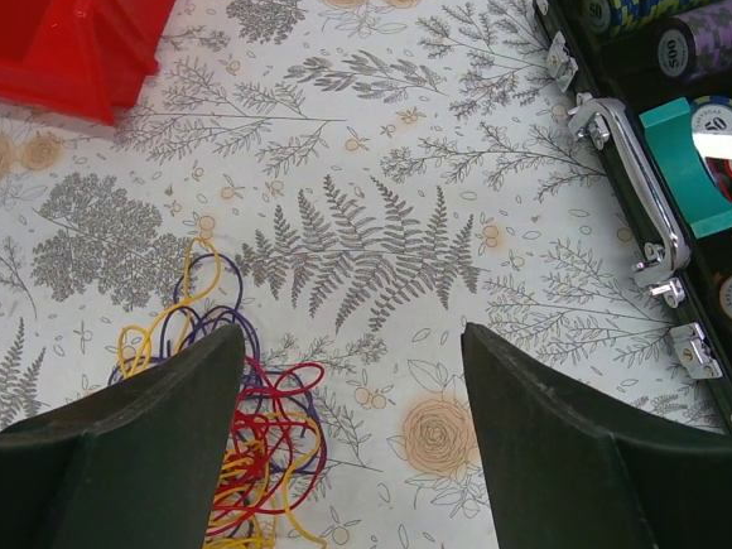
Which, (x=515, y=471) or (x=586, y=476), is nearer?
(x=586, y=476)

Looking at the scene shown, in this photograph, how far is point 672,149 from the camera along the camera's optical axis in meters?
0.275

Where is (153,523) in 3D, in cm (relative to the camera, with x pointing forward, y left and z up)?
(8.4, 3.7, -4.3)

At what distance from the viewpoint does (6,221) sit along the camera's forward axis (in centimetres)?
33.7

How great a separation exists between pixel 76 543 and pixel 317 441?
229 mm

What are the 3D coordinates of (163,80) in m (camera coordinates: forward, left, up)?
(0.351, 0.146, 0.140)

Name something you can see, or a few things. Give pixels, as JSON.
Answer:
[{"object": "cables", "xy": [249, 444]}]

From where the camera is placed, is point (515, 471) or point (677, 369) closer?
point (515, 471)

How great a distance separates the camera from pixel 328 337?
0.299 meters

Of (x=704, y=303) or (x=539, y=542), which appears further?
(x=704, y=303)

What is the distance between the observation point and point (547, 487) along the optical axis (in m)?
0.085

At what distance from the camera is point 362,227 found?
31.2 centimetres

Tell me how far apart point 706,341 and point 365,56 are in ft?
0.874

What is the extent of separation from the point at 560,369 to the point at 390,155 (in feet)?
0.544

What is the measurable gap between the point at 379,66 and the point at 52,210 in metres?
0.246

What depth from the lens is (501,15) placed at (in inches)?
13.27

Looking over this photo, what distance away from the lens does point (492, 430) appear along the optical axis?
119mm

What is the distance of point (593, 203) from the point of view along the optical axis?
302mm
